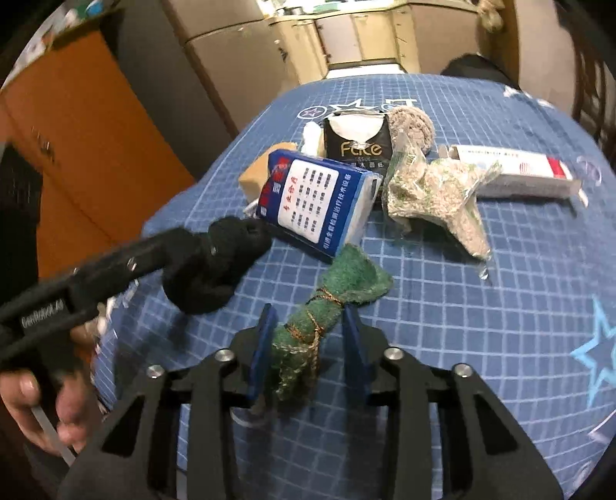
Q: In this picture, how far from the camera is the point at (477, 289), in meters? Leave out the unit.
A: 0.104
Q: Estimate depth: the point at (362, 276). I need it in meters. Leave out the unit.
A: 0.116
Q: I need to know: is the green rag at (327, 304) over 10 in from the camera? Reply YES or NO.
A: NO
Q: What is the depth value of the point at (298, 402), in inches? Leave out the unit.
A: 4.1
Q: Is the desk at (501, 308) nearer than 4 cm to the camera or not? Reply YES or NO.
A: NO
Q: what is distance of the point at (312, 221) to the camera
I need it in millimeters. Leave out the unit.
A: 127
